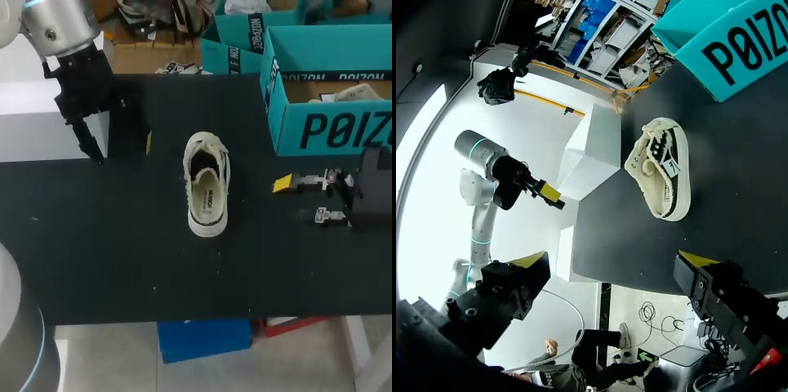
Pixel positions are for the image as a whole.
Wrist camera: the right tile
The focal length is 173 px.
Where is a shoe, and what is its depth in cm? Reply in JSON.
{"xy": [661, 168], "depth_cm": 30.1}
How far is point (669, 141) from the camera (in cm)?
33.5
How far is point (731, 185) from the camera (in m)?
0.243
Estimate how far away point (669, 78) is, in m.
0.462
